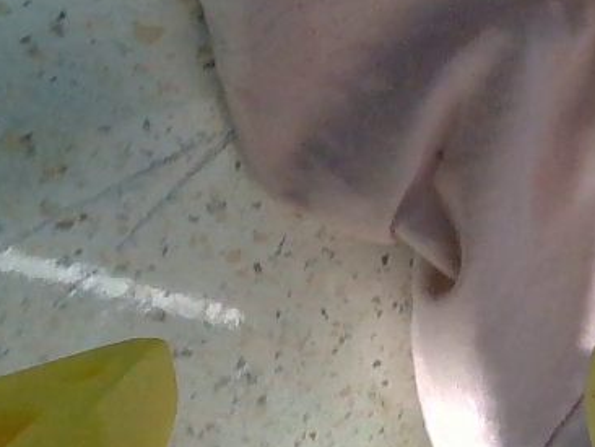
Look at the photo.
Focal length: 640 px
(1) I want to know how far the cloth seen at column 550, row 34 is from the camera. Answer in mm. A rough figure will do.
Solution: 141
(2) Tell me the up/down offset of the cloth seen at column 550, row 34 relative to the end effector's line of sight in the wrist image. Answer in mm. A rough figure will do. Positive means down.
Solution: -30
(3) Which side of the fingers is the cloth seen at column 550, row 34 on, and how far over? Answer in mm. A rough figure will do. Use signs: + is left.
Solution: -38
